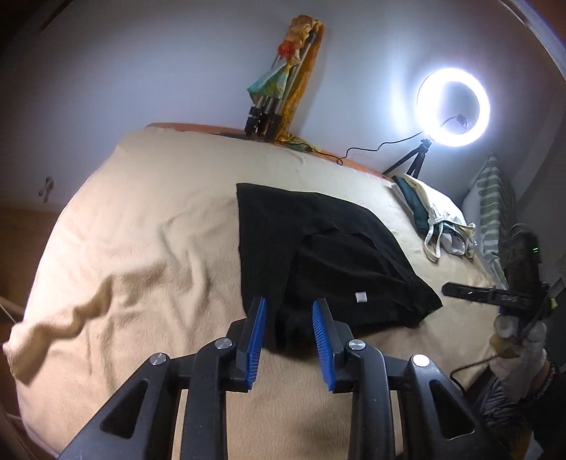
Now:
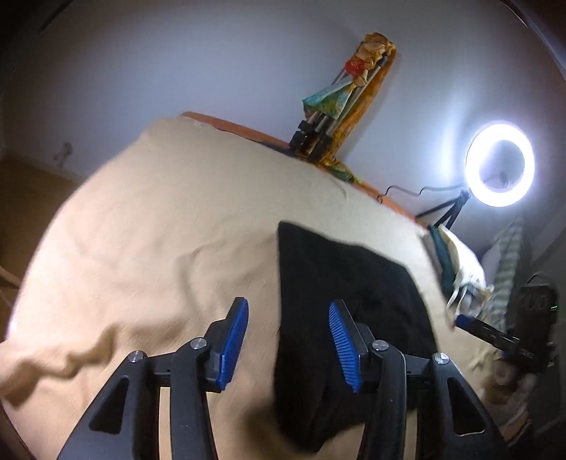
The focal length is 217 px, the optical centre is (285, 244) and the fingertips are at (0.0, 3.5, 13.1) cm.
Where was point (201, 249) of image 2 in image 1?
[175, 217]
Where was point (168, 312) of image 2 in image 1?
[152, 259]
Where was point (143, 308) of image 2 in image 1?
[132, 261]
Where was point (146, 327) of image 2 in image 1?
[135, 273]
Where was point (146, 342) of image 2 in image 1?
[136, 286]
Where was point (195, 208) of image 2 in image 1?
[167, 191]
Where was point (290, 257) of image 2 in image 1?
[249, 209]
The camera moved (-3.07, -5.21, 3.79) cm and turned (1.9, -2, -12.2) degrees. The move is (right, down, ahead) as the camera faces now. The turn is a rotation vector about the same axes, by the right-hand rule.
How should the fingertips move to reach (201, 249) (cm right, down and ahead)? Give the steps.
In image 1: (175, 217)
Lens distortion: too large to triangulate
Depth by eye ≈ 18.6 cm
Right of the camera ≈ -7.6 cm
Down from the camera ≈ 0.5 cm
Offset = (right, down, depth) - fingertips = (-7.6, 0.5, 18.6) - (0.0, 3.5, 13.1) = (-7.6, -3.0, 5.5) cm
Would the fingertips close on that exact spot? no
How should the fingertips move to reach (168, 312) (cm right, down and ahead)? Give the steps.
In image 1: (152, 259)
Lens distortion: too large to triangulate
Depth by eye ≈ 12.9 cm
Right of the camera ≈ -8.0 cm
Down from the camera ≈ 4.7 cm
Offset = (right, down, depth) - fingertips = (-8.0, 4.7, 12.9) - (0.0, 3.5, 13.1) = (-8.0, 1.2, -0.2) cm
Would the fingertips close on that exact spot? no
